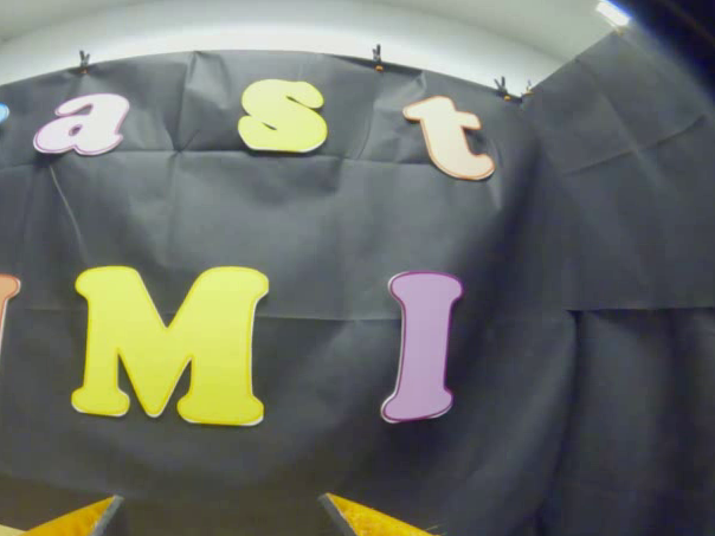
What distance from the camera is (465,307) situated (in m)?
0.71

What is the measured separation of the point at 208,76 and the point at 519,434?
111.7cm

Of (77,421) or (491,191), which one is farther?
(491,191)

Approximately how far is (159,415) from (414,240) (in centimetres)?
58.1

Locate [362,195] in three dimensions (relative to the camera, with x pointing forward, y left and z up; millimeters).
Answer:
(756, -18, 162)

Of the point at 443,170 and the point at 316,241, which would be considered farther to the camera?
the point at 443,170

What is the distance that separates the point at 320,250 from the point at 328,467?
16.54 inches

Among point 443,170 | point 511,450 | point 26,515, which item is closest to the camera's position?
point 26,515

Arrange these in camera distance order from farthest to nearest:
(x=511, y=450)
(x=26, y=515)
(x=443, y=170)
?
1. (x=443, y=170)
2. (x=511, y=450)
3. (x=26, y=515)

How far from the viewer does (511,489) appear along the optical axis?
619mm

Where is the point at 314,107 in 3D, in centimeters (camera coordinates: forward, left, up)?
(83.5, 6.6, 43.4)

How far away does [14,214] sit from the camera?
0.52 m

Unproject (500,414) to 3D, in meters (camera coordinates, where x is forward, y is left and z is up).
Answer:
(0.660, -0.300, -0.291)

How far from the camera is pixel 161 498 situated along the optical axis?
43.9 cm

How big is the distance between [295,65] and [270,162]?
41.7 cm

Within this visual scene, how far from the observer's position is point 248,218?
666 millimetres

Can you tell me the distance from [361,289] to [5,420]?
2.252 feet

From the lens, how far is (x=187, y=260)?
23.71 inches

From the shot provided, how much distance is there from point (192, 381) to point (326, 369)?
21.6 cm

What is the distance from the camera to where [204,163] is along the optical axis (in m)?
0.69

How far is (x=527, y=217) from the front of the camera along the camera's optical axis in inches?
33.63

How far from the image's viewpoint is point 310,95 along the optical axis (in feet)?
2.79
